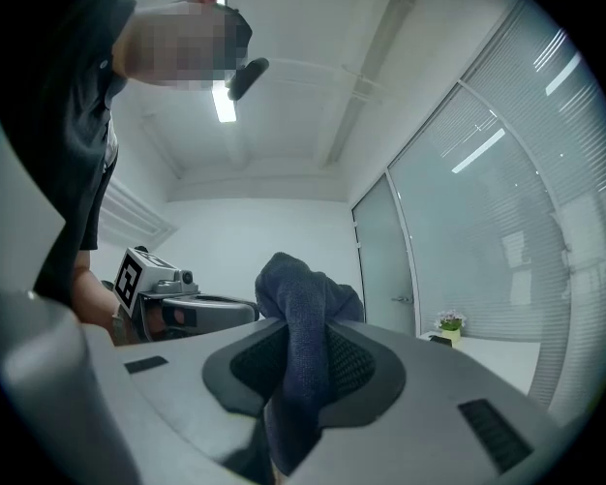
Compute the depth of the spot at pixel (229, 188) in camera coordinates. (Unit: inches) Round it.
85
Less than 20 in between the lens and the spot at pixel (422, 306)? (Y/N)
N.
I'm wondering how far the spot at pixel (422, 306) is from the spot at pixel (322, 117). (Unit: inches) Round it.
103
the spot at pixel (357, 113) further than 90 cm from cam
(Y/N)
Y.
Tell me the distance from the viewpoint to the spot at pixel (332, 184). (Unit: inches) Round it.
91
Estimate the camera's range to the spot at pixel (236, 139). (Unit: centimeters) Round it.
177
